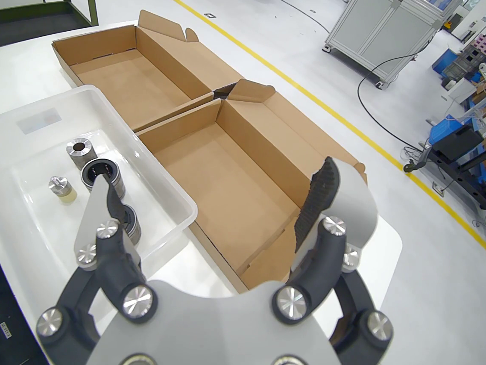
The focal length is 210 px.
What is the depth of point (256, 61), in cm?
196.9
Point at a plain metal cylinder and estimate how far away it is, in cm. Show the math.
Pixel: (80, 149)
Endpoints: (71, 158), (91, 144)
Size in pixels = √((91 − 71)² + (158 − 144)²) = 24 px
Actual size ≈ 3.8 cm
Distance from the camera = focal length × actual size / size in pixels = 210 × 3.8 / 24 = 33.2 cm
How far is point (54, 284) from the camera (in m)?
0.262
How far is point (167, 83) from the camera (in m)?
0.539
